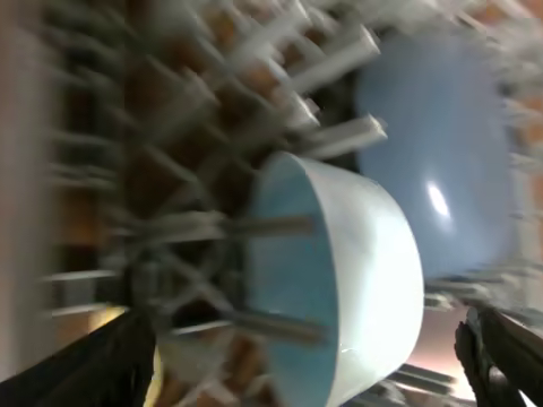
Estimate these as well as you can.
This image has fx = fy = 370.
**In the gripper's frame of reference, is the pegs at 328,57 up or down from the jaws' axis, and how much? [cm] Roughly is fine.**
up: 6

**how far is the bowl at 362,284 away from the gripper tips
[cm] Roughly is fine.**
5

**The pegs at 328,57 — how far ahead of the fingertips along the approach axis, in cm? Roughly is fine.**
20

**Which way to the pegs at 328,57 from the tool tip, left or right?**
right

